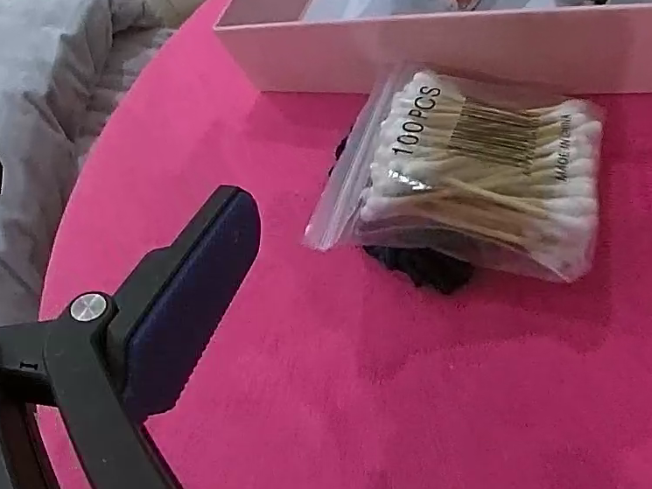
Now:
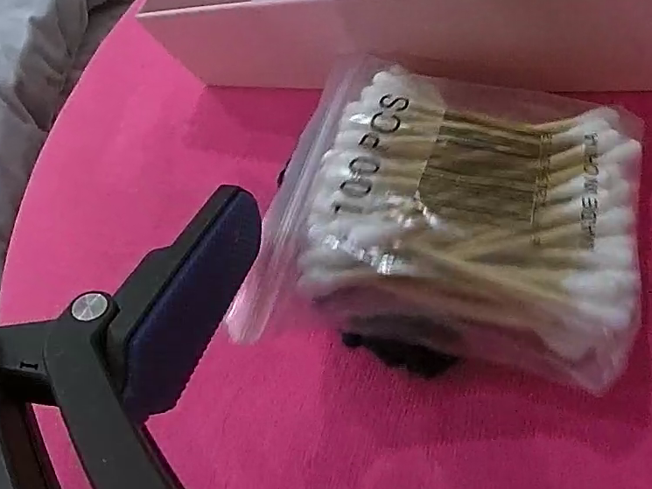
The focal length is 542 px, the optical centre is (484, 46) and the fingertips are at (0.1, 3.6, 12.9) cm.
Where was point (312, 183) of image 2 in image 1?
[372, 142]
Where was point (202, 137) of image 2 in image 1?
[258, 132]
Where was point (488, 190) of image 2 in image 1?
[499, 144]
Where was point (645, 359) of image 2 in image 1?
[606, 274]
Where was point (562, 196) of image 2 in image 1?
[545, 151]
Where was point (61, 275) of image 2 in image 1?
[116, 248]
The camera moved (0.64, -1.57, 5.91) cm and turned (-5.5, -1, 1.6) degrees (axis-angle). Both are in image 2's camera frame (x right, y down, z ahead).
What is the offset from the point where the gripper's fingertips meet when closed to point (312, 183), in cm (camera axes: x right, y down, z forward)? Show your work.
In image 1: (372, 142)
Lens distortion: small
With the camera's turn undone = (372, 142) rotated by (5.5, 1, -1.6) degrees = (385, 92)
Disparity in y = 92 - 183 = -91 px
Pixels from centre = 92 - 46 = 46 px
Depth = (focal length · move down - pixels from centre · move ahead) / disparity = (542 · (-1.57) - 46 · 5.91) / (-91) = (-850.94 - 271.86) / (-91) = -1122.8 / (-91) = 12.3 cm
Right of the camera ≈ -4.1 cm
Down from the camera ≈ 3.3 cm
From the fingertips = (right, down, depth) - fingertips = (-4.1, 3.3, 12.3) - (0.1, 3.6, 12.9) = (-4.2, -0.3, -0.6) cm
Between the fingers? maybe
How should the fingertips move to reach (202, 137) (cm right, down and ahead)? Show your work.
In image 1: (258, 132)
Lens distortion: too large to triangulate
Depth by eye ≈ 18.9 cm
Right of the camera ≈ -11.0 cm
Down from the camera ≈ 3.6 cm
From the fingertips = (right, down, depth) - fingertips = (-11.0, 3.6, 18.9) - (0.1, 3.6, 12.9) = (-11.1, 0.0, 6.0) cm
Between the fingers? no
